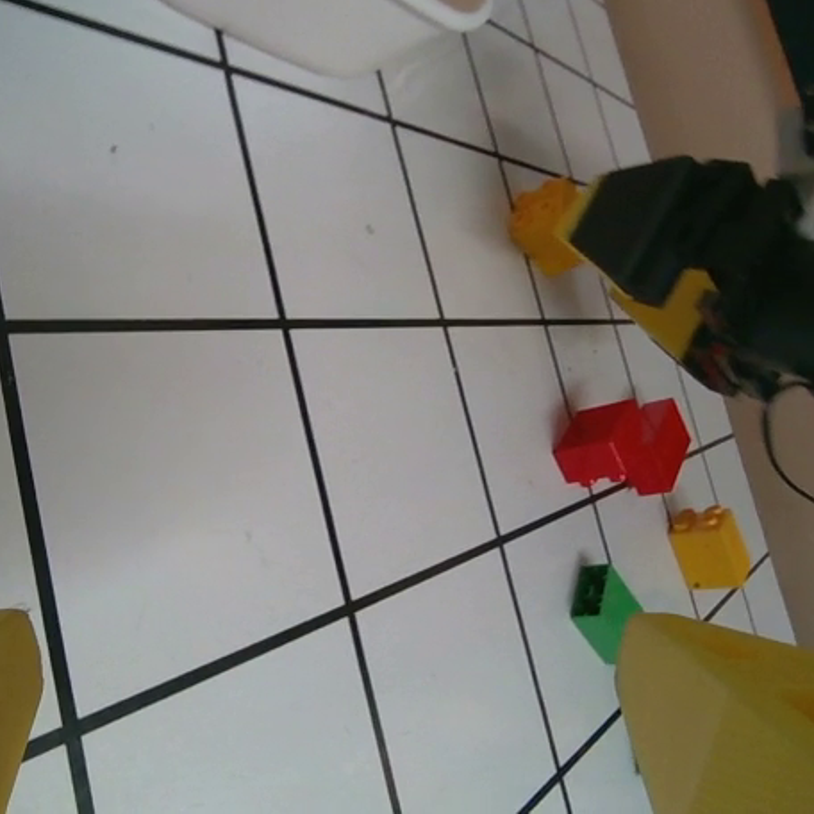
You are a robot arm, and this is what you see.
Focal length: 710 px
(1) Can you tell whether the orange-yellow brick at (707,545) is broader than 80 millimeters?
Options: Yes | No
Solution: No
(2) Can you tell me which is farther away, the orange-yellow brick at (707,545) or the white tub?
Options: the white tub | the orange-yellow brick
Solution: the orange-yellow brick
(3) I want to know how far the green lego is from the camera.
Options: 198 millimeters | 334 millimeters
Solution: 334 millimeters
